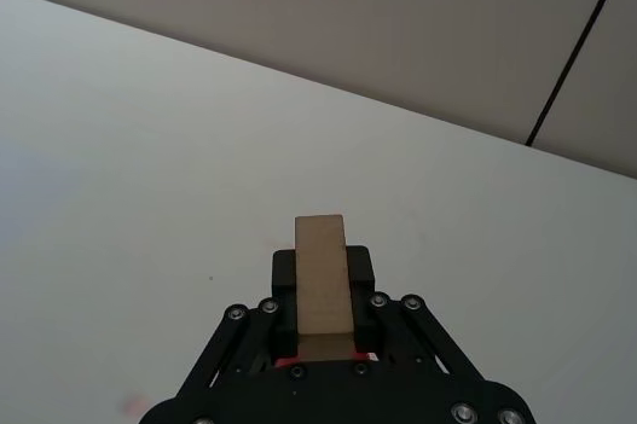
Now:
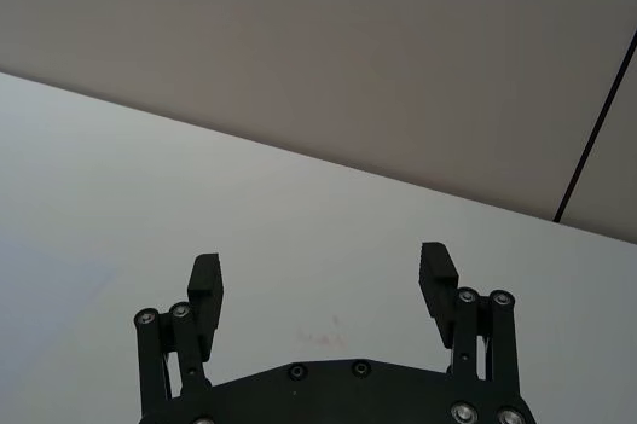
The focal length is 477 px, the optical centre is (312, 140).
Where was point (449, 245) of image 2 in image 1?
[424, 163]
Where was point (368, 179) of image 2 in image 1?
[350, 99]
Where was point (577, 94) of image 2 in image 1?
[559, 19]
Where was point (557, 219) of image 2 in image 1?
[530, 142]
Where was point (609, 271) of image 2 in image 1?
[574, 191]
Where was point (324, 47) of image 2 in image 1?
out of view
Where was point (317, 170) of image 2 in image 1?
[301, 89]
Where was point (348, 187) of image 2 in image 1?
[331, 106]
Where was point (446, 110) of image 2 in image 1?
[430, 32]
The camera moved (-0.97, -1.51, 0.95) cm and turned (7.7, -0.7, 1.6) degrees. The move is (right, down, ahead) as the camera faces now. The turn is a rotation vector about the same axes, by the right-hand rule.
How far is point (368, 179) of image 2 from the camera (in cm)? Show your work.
In image 1: (350, 99)
Lens distortion: small
With the camera's turn undone = (350, 99) rotated by (-7.7, 0.7, -1.6) degrees = (356, 162)
Shift in y = 162 − 179 = -17 px
Pixels from centre = 162 − 140 = 22 px
Depth = (focal length × move down − pixels from centre × move ahead) / shift = (477 × (-1.51) − 22 × 0.95) / (-17) = (-720.27 − 20.9) / (-17) = -741.17 / (-17) = 43.6 cm
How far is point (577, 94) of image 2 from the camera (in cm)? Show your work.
In image 1: (559, 19)
Lens distortion: small
With the camera's turn undone = (559, 19) rotated by (-7.7, 0.7, -1.6) degrees = (558, 78)
Shift in x = 558 − 577 = -19 px
Pixels from centre = 558 − 312 = 246 px
Depth = (focal length × move right − pixels from centre × move ahead) / shift = (477 × (-0.97) − 246 × 0.95) / (-19) = (-462.69 − 233.7) / (-19) = -696.39 / (-19) = 36.7 cm
